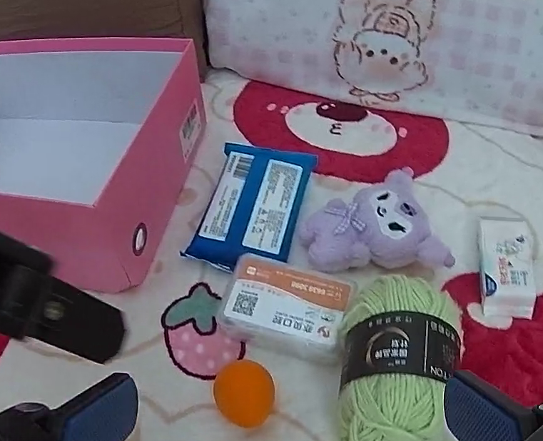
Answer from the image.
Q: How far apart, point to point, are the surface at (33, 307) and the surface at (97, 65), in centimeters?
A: 43.6 centimeters.
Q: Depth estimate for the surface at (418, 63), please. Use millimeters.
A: 496 millimeters.
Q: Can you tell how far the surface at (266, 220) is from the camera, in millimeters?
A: 428 millimeters.
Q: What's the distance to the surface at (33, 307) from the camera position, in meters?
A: 0.100 meters.
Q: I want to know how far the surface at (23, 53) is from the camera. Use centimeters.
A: 48.4 centimeters.
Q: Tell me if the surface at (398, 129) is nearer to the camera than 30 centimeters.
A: No.
